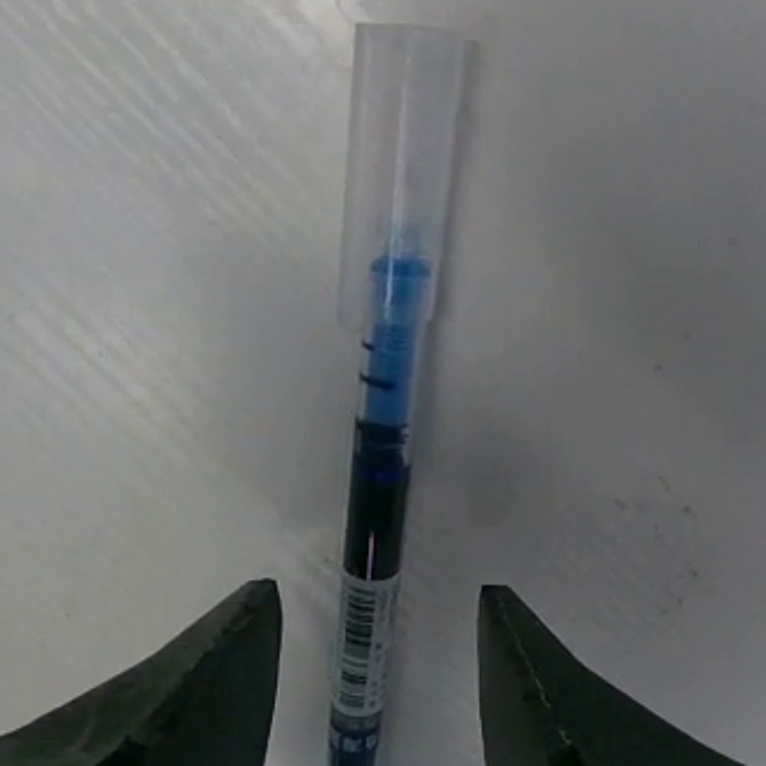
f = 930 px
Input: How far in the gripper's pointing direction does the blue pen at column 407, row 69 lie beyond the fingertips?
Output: 4.5 centimetres
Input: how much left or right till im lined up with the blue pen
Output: right 0.5 centimetres
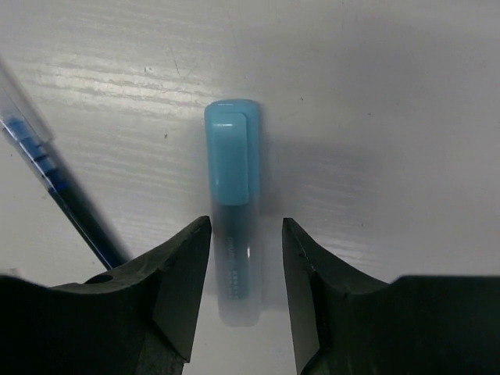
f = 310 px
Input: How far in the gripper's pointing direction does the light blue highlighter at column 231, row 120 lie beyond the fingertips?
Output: 2.4 centimetres
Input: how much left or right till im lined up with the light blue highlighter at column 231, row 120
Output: left 0.5 centimetres
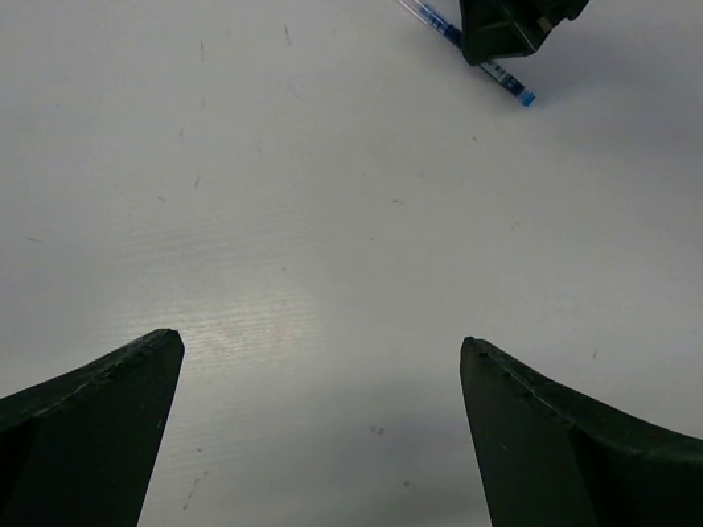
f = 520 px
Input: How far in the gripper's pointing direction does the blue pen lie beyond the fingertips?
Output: 33.5 centimetres
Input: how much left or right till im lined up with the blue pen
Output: right 6.0 centimetres
